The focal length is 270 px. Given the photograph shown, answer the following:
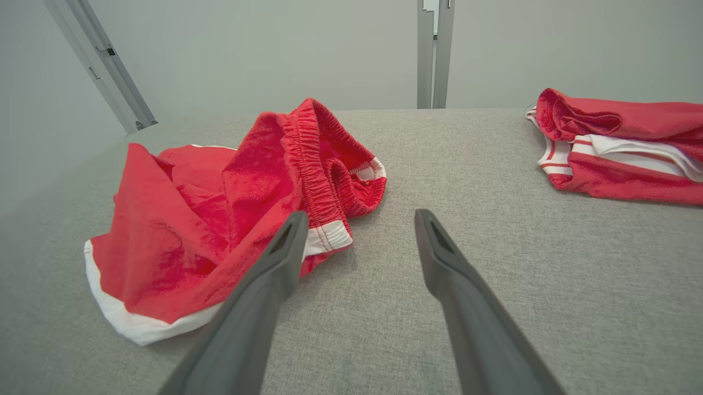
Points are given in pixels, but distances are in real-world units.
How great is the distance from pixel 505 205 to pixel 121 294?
12.63 inches

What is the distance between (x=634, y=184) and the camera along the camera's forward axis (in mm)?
217

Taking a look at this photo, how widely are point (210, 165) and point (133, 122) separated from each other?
871 millimetres

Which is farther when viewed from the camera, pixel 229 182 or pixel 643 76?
pixel 643 76

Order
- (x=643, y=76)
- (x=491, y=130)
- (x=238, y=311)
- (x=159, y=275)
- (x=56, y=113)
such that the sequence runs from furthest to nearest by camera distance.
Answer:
(x=56, y=113), (x=643, y=76), (x=491, y=130), (x=159, y=275), (x=238, y=311)

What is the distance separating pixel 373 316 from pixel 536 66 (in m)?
0.68

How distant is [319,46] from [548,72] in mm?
536

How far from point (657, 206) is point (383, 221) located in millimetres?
223

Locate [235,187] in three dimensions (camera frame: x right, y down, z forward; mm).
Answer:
(-85, -7, 198)

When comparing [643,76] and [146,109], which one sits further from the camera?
[146,109]

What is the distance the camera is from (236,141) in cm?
40.2

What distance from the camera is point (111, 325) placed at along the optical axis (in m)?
0.21

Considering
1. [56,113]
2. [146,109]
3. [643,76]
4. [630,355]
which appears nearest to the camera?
[630,355]

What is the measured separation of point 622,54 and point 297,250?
2.581ft

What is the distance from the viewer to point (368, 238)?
22.7cm

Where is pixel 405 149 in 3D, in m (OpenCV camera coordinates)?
(0.062, -0.056, 0.320)

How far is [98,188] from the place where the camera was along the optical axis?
36.8 centimetres

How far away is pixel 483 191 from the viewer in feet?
0.81

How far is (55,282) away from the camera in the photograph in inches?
9.91

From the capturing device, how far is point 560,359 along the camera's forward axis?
14.8cm

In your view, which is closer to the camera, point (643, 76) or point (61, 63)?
point (643, 76)

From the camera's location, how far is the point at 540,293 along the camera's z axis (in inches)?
6.88

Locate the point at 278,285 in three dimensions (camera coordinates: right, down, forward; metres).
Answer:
(-0.022, 0.026, 0.080)
